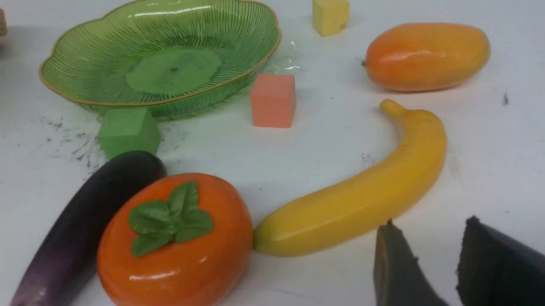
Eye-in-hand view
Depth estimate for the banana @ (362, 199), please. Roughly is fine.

It's 0.25 meters away.

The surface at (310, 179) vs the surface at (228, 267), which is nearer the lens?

The surface at (228, 267), by the look of it.

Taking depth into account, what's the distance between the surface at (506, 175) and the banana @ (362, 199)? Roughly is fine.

It's about 0.13 meters.

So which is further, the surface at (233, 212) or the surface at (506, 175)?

The surface at (506, 175) lies farther out.

